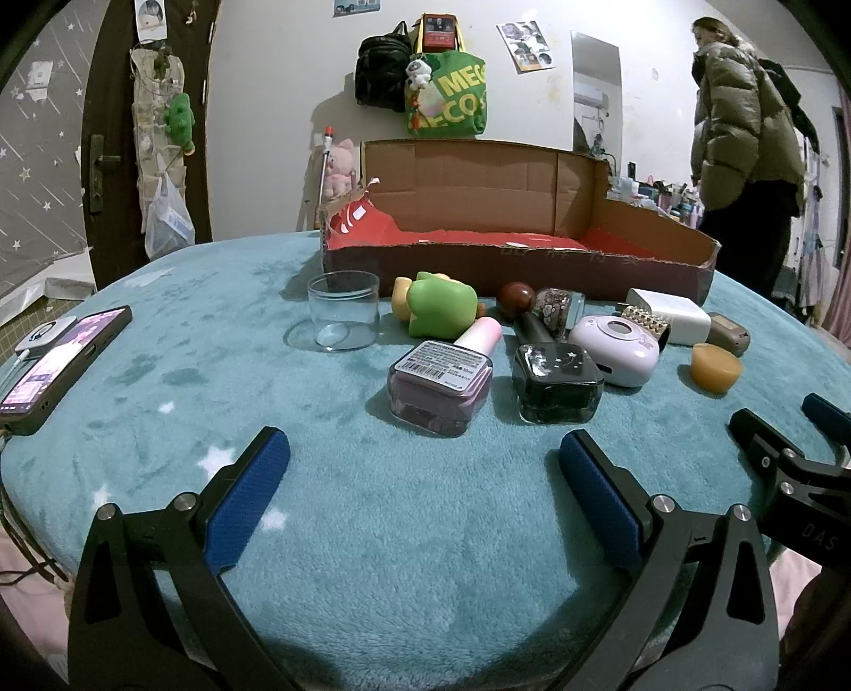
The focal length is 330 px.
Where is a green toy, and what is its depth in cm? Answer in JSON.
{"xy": [441, 305], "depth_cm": 16.6}
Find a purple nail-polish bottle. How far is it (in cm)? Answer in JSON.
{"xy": [439, 387], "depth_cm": 11.3}
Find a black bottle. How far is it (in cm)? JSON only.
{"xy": [557, 377], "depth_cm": 11.7}
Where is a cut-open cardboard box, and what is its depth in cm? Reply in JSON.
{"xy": [489, 214], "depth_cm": 44.7}
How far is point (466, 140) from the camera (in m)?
0.393
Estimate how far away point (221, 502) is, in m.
0.064
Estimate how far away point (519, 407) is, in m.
0.128
